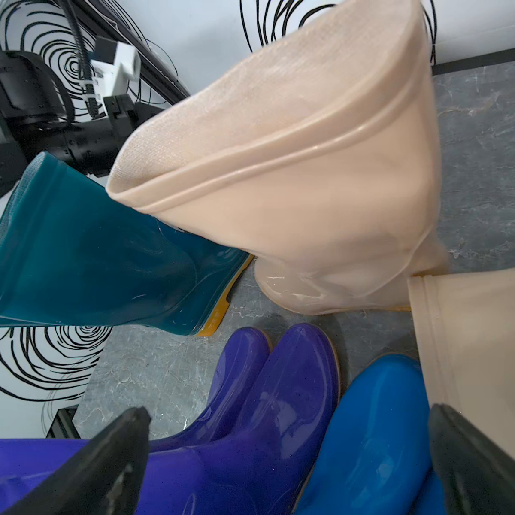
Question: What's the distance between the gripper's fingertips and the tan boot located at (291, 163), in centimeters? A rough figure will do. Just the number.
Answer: 9

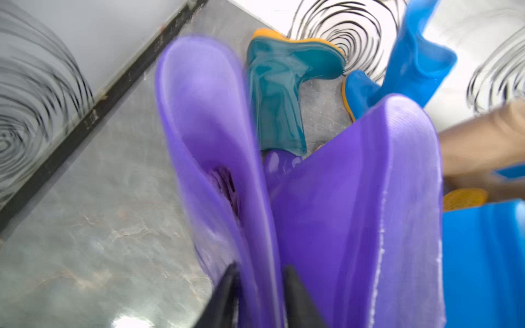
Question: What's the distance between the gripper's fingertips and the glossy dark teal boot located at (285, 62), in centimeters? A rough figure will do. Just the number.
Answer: 41

